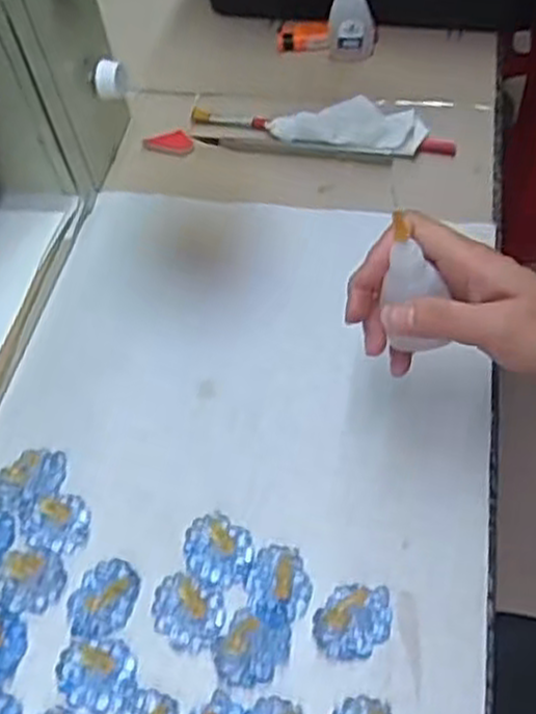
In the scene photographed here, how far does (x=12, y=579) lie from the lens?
1.381 ft

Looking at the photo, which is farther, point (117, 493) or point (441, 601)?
point (117, 493)

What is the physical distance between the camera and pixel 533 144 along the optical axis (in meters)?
1.238

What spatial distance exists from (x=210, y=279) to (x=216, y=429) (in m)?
0.097

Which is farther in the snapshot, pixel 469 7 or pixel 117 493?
pixel 469 7

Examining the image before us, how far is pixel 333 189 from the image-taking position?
0.567 metres

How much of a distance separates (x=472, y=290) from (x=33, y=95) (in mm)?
289

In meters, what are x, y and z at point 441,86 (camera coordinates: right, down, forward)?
(0.132, -0.204, 0.611)

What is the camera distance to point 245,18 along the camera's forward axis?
68.7cm

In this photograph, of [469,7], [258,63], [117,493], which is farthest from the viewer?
[469,7]

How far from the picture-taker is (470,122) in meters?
0.581

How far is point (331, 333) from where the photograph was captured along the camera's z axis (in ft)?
1.567

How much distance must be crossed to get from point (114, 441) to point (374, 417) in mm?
142

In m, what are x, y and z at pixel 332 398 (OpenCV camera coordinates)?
(0.036, 0.023, 0.465)

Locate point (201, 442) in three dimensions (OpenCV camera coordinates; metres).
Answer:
(-0.036, 0.046, 0.457)

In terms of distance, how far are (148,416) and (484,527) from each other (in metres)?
0.189

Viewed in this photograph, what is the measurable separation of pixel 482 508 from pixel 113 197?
324 mm

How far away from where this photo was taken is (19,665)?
404 millimetres

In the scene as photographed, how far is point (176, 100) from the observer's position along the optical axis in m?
0.635

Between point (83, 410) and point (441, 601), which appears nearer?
point (441, 601)

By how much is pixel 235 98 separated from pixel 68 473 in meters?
0.321

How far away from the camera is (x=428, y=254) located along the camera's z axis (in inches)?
15.09

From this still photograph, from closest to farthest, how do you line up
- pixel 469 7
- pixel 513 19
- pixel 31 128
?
pixel 31 128 → pixel 469 7 → pixel 513 19
